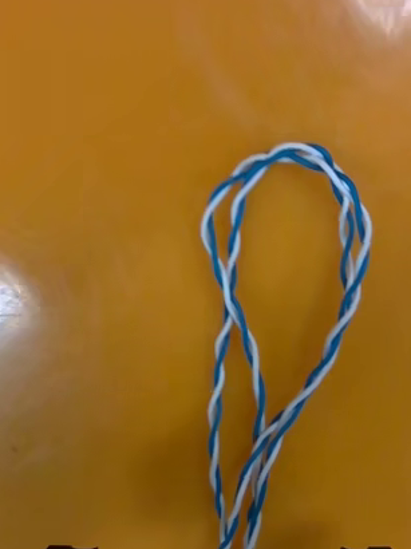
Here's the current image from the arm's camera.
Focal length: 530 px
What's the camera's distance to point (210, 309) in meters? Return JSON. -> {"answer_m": 0.109}
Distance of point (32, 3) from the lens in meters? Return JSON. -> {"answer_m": 0.100}
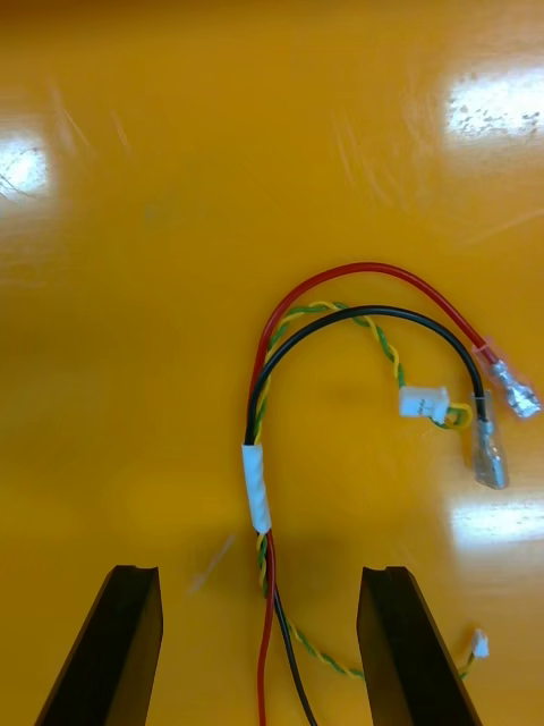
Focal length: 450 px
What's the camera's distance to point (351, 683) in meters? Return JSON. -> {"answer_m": 0.133}
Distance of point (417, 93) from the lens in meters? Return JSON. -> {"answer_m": 0.087}
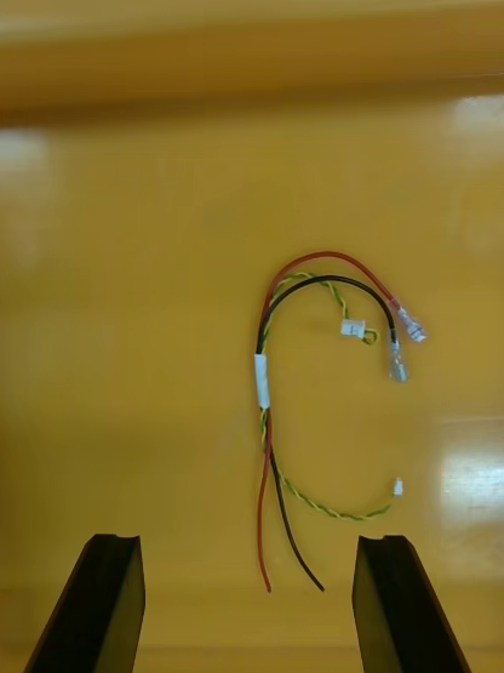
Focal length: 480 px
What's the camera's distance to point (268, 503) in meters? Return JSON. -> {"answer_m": 0.225}
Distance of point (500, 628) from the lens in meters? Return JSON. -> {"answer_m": 0.247}
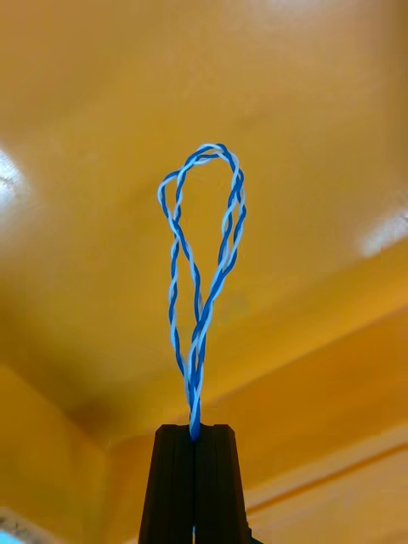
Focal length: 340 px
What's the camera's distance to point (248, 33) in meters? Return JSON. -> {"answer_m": 0.142}
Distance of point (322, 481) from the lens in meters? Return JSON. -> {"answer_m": 0.180}
